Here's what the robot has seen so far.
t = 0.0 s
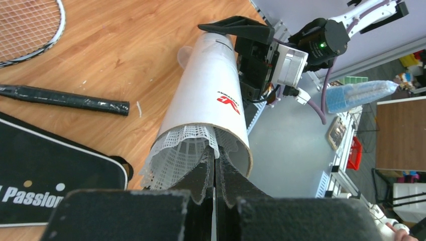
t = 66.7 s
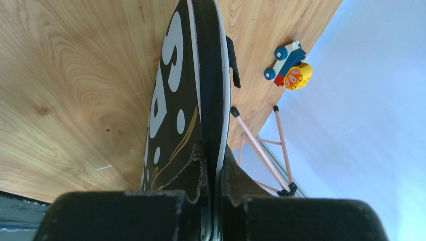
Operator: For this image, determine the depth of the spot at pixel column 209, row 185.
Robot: 3.2 inches
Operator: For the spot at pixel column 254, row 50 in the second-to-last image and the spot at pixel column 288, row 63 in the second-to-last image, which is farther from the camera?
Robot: the spot at pixel column 254, row 50 in the second-to-last image
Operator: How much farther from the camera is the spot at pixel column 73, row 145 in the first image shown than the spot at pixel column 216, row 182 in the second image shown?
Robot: 9.9 inches
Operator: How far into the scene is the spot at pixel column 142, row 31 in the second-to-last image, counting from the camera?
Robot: 18.8 inches
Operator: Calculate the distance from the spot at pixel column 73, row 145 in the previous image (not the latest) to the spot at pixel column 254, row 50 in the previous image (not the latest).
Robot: 13.0 inches
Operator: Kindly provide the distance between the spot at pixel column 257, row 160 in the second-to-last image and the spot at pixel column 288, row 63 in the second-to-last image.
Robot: 13.7 inches
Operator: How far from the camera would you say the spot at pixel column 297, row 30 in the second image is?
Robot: 18.0 inches
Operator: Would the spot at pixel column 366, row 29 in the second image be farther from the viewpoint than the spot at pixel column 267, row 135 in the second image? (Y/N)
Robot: N
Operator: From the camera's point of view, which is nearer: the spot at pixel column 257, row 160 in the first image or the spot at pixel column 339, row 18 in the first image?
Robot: the spot at pixel column 339, row 18 in the first image
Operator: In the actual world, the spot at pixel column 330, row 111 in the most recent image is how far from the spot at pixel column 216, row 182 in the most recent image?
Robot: 27.6 inches
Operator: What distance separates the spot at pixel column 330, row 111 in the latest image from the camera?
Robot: 27.1 inches
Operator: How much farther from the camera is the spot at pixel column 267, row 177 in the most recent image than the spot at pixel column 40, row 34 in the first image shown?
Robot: 28.6 inches
